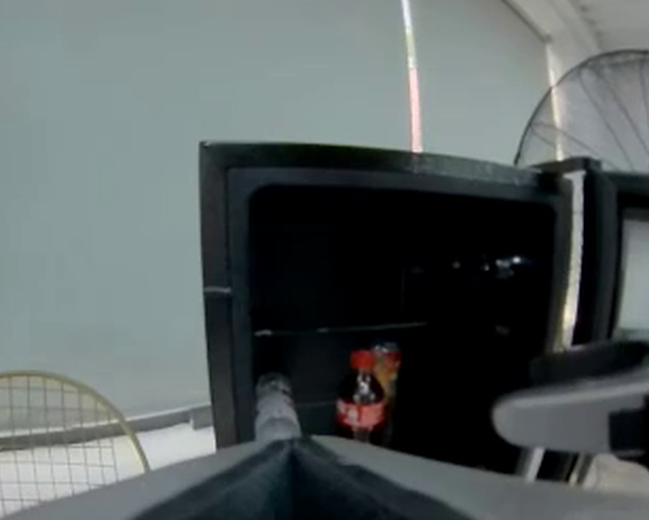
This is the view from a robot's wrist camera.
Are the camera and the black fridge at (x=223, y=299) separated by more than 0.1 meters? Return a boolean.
True
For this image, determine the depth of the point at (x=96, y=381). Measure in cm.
62.7 centimeters
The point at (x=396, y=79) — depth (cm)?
104.1 centimeters
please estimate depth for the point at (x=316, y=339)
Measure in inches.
22.1 inches
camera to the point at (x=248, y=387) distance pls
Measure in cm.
23.5 centimeters
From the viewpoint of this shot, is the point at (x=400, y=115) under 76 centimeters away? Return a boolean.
False
